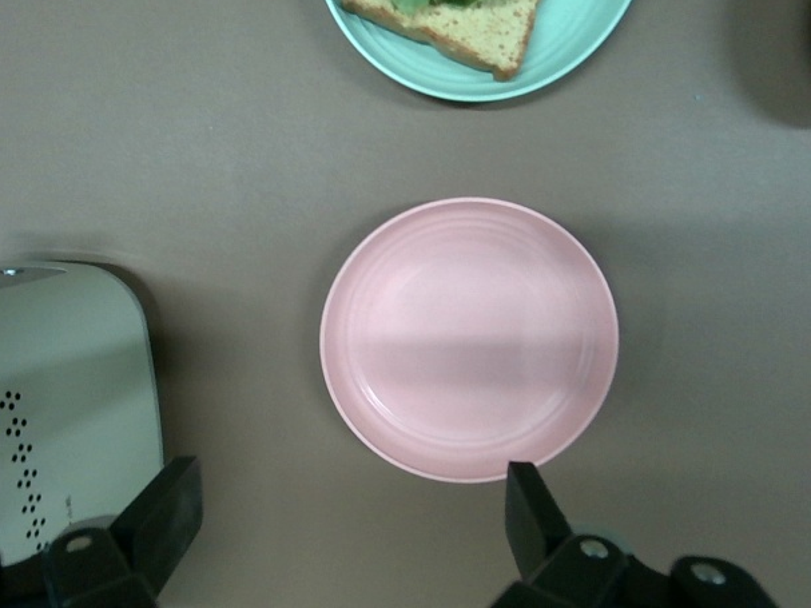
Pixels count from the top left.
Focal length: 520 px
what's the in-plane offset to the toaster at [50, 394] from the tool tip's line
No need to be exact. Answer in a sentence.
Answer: You point straight at the toaster at [50, 394] after moving 6 in to the left and 0 in up.
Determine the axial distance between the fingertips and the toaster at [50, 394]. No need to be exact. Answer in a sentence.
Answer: Along the tool axis, the toaster at [50, 394] sits beyond the tool tip by 4 in.
